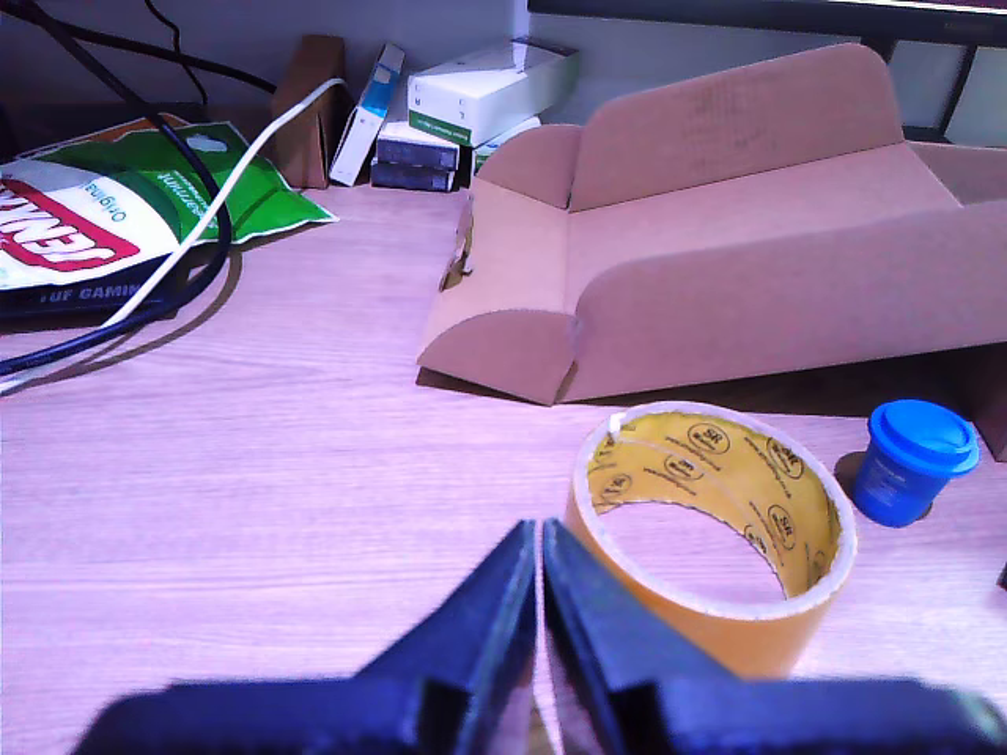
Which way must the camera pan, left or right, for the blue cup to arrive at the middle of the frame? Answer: right
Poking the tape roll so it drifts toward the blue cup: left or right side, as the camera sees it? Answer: left
